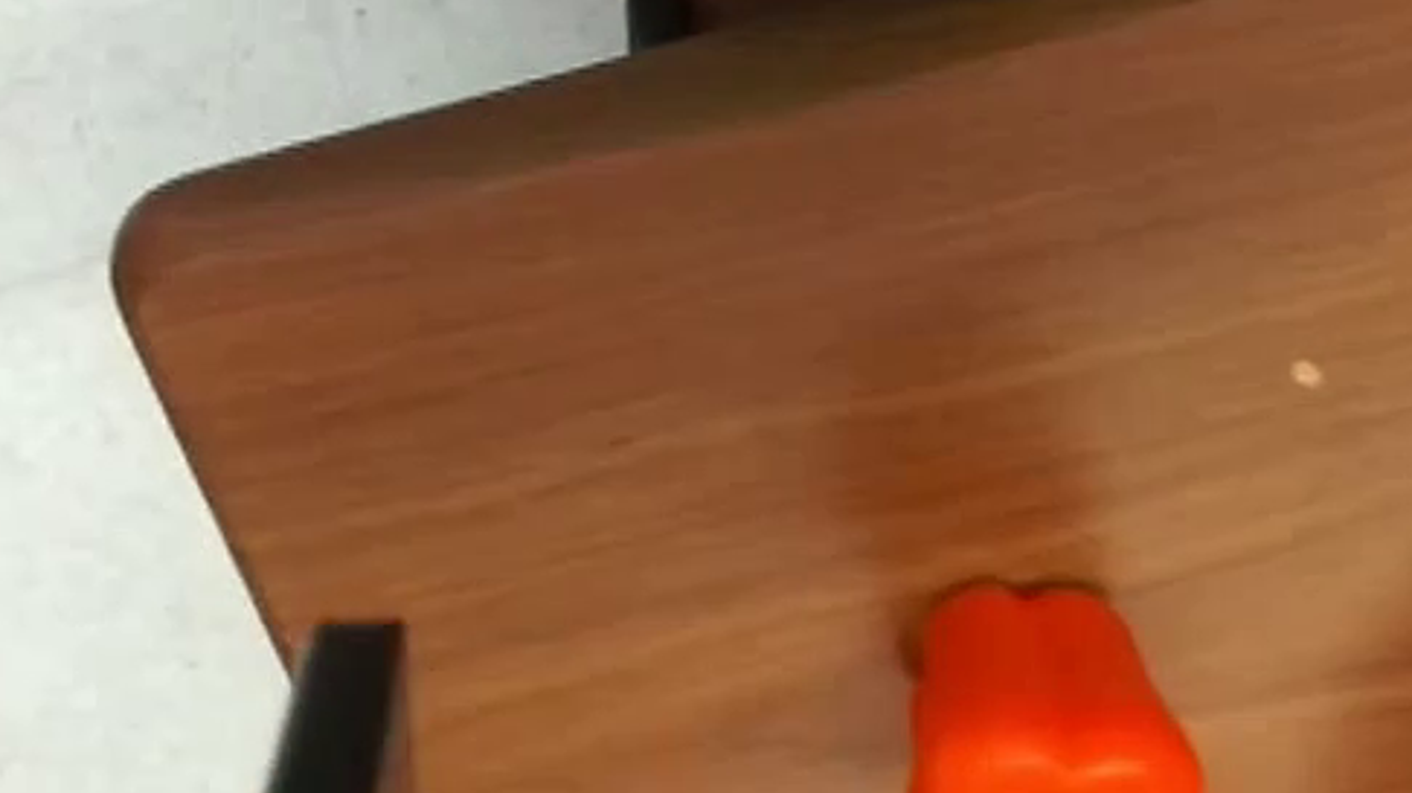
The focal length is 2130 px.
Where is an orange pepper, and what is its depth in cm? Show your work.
Location: (1061, 777)
Edges: (916, 755), (1200, 773)
Apparent span = √((1200 - 916)² + (773 - 755)²) = 285 px
Physical span ≈ 4.8 cm
Depth = focal length · physical span / apparent span = 2130 · 4.8 / 285 = 35.9 cm
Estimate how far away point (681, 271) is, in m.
0.356
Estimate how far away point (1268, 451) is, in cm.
37.1
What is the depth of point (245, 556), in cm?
38.5
